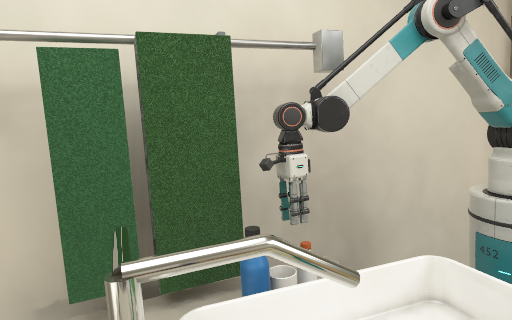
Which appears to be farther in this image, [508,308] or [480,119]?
[480,119]

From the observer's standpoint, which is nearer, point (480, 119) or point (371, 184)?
point (371, 184)

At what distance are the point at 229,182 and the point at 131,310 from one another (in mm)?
622

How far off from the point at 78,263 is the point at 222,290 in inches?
15.13

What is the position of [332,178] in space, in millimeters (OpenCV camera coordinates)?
(300, 73, 1312)

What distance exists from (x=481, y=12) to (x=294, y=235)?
136.1cm

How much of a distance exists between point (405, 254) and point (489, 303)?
0.854 metres

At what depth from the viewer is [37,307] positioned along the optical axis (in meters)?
0.956

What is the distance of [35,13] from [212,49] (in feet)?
1.640

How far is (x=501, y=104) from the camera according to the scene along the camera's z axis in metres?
0.878

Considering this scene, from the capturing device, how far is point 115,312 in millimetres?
262

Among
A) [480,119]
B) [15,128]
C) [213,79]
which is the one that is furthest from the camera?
[480,119]

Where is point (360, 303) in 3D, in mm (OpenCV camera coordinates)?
(230, 316, 736)

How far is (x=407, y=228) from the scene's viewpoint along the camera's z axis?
1489 mm

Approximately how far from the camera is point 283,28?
1.180 m

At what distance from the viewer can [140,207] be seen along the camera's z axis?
104.2cm

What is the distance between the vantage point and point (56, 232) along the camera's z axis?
3.146 feet

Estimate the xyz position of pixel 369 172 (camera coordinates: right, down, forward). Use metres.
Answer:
(0.468, 0.052, 1.380)

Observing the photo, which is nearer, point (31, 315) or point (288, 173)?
point (288, 173)

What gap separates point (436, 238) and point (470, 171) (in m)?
0.371

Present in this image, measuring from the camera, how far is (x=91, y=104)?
74.4 centimetres

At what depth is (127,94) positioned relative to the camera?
1.002 meters

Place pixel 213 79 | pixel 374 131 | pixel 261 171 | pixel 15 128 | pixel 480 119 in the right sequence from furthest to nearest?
pixel 480 119 → pixel 374 131 → pixel 261 171 → pixel 15 128 → pixel 213 79
